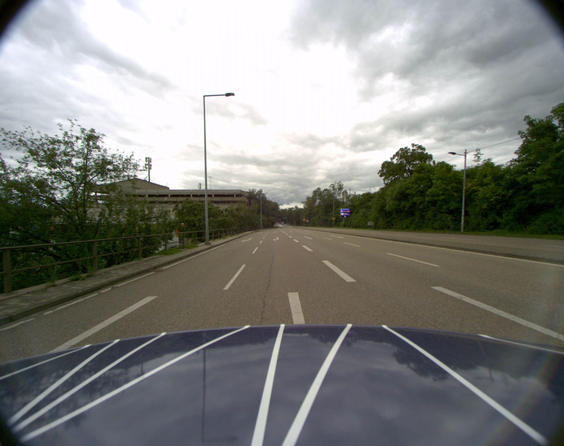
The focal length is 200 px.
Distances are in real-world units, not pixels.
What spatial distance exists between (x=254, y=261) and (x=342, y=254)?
4728 mm

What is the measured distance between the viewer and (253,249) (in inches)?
523

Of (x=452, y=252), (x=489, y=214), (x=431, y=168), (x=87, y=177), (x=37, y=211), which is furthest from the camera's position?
(x=431, y=168)

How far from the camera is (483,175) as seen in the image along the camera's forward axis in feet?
57.9

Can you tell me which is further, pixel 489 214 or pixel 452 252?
pixel 489 214

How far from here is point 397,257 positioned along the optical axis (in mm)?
8845

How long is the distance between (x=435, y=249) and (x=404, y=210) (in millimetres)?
21340

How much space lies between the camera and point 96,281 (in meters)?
5.85

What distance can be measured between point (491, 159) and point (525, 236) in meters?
8.73

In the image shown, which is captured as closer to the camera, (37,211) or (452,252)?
(37,211)

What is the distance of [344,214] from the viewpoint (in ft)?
170

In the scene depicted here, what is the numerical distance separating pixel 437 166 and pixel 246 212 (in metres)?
36.3

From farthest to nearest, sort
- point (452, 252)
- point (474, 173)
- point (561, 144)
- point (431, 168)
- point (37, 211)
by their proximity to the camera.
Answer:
point (431, 168) > point (474, 173) > point (561, 144) > point (452, 252) > point (37, 211)

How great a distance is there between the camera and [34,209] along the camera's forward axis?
20.2 ft

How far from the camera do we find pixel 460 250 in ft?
31.4

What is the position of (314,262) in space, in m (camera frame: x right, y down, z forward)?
(1.36, 1.62, 8.54)

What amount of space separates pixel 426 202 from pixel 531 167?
900cm

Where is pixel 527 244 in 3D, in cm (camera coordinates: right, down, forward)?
(1429, 112, 1160)

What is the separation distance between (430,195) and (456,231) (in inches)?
189

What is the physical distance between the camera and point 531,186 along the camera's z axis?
14.2 m

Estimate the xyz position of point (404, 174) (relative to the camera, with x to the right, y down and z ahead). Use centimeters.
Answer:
(1838, -773, 3003)

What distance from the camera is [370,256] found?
9515 mm

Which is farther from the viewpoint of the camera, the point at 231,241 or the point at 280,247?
the point at 231,241
